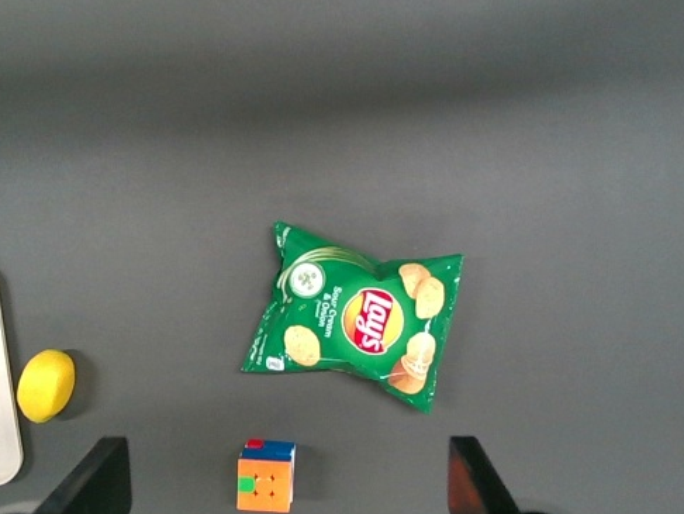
depth from camera for the surface at (154, 497)
a) 23.9 cm b) 38.7 cm c) 62.4 cm d) 14.8 cm
c) 62.4 cm
depth from camera for the surface at (361, 252)
a) 110.3 cm b) 59.1 cm c) 31.7 cm
b) 59.1 cm
depth from camera for the surface at (452, 349)
a) 20.7 cm b) 100.8 cm c) 35.1 cm d) 59.5 cm
d) 59.5 cm
